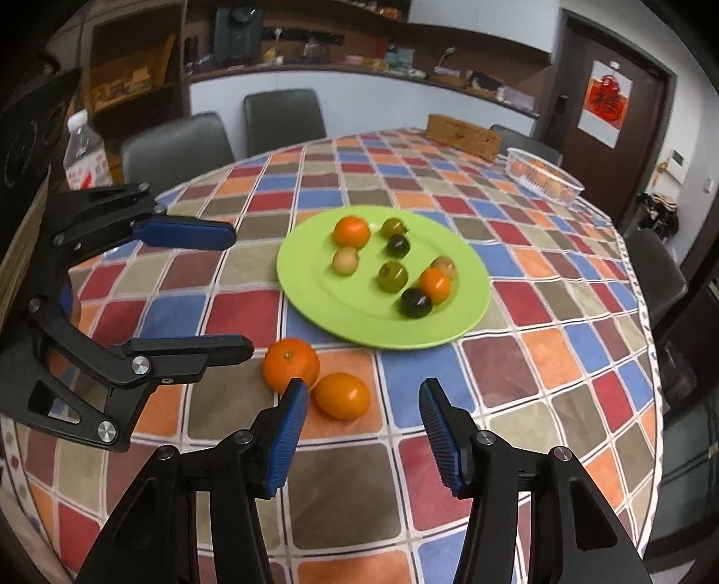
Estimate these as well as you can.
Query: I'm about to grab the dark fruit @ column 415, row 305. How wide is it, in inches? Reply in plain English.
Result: The physical width of the dark fruit @ column 415, row 305 comes out to 1.1 inches.
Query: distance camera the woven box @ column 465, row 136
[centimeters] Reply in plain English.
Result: Relative to the camera, the woven box @ column 465, row 136 sits at a depth of 73.8 centimeters.
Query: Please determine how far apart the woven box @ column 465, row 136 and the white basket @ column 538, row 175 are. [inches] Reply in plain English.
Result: In the real scene, the woven box @ column 465, row 136 and the white basket @ column 538, row 175 are separated by 11.3 inches, point to point.
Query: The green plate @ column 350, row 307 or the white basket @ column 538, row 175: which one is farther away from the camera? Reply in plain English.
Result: As for the green plate @ column 350, row 307 and the white basket @ column 538, row 175, the farther away is the white basket.
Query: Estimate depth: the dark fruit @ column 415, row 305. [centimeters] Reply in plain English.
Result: Along the camera's viewing axis, the dark fruit @ column 415, row 305 is 23.4 centimeters out.
